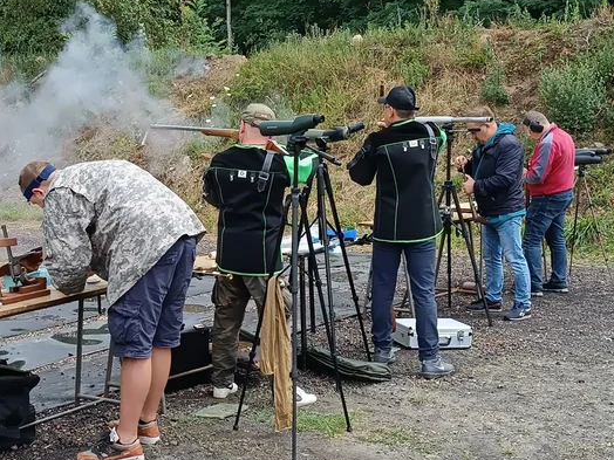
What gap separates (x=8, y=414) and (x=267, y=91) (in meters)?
11.6

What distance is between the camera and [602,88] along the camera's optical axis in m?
12.7

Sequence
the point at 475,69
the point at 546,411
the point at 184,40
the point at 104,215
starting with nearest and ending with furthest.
the point at 104,215 → the point at 546,411 → the point at 475,69 → the point at 184,40

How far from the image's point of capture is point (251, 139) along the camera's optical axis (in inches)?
199

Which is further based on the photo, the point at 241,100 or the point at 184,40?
the point at 184,40

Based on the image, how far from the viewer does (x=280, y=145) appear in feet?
18.3

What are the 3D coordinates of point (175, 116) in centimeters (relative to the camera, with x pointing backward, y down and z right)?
(-1606, -203, -237)

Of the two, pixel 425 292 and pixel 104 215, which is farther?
pixel 425 292

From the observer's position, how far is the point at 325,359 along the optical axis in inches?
225

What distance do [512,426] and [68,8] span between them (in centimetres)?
1538

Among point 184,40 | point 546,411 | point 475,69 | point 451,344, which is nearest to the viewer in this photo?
point 546,411

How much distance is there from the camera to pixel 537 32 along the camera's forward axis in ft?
47.0

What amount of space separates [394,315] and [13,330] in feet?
9.82

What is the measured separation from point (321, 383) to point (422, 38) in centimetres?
1036

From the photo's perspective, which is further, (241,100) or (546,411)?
(241,100)

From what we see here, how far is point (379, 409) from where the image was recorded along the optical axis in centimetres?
514

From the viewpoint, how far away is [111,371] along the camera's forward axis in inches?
211

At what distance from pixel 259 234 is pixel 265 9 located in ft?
74.9

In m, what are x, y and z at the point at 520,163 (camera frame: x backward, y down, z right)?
(-7.13, -0.51, 1.65)

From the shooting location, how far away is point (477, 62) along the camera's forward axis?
14129 mm

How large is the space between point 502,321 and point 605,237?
3757mm

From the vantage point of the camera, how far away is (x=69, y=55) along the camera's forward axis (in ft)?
56.9

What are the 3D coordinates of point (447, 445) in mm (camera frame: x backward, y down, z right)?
(-4574, 1098, 711)
